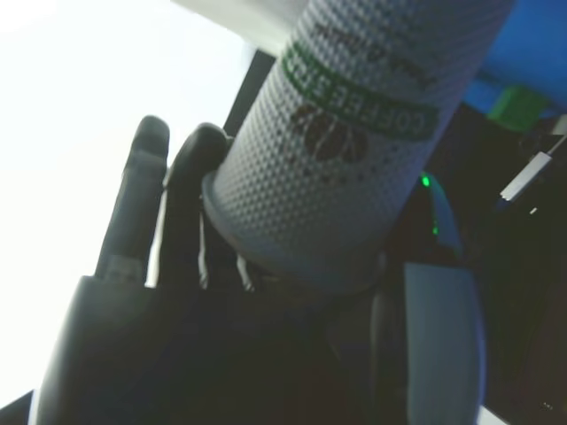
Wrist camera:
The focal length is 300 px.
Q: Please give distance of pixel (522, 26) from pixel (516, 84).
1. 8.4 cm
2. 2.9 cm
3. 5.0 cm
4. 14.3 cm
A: 1
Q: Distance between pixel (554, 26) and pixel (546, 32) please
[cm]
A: 0.7 cm
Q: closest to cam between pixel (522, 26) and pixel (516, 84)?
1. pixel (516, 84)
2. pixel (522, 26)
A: 2
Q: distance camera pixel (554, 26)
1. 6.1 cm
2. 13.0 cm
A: 2
